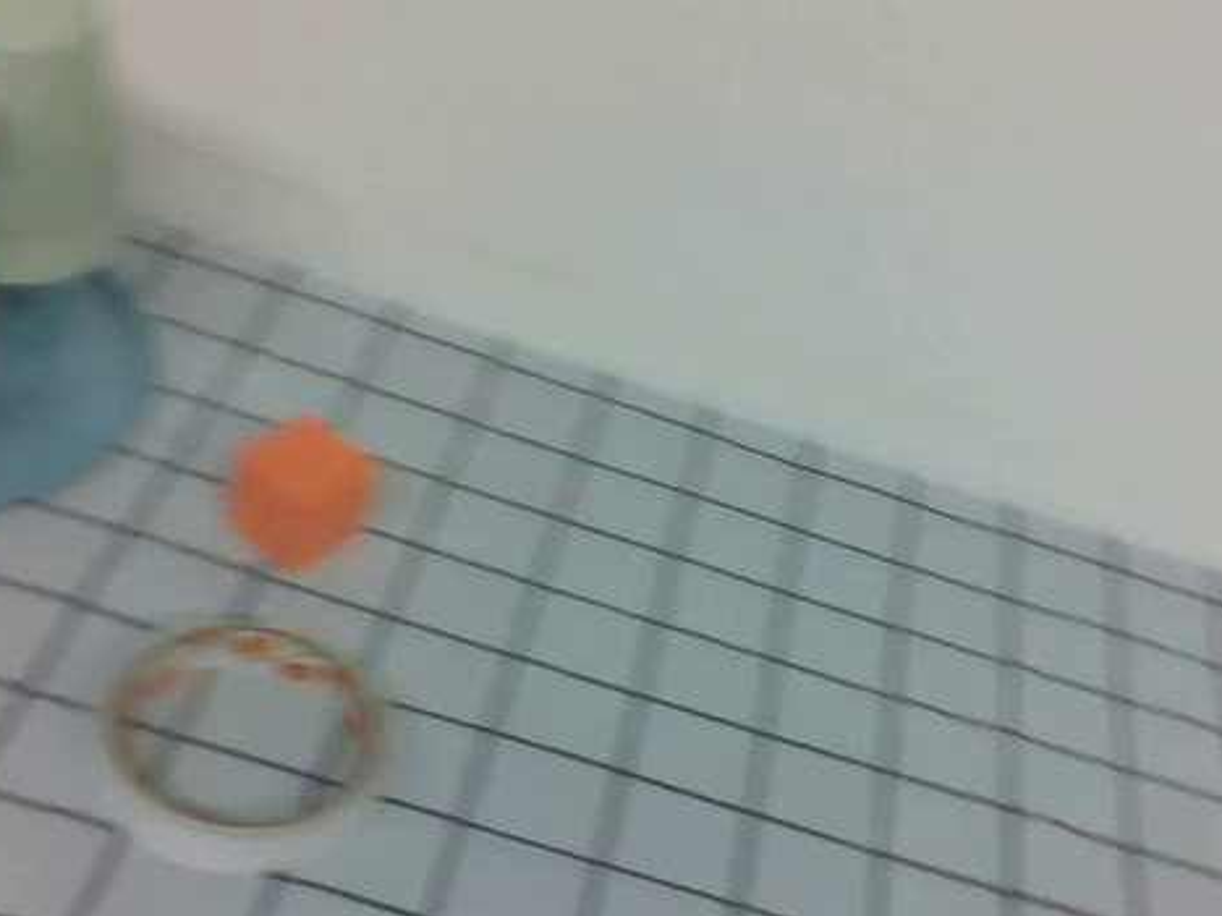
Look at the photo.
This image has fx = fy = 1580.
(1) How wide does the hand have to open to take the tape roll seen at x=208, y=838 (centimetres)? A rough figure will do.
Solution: about 9 cm
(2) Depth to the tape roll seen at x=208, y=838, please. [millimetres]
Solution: about 476 mm
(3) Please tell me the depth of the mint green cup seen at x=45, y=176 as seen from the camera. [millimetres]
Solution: about 528 mm
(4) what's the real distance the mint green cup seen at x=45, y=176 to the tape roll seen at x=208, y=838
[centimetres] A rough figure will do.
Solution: about 23 cm
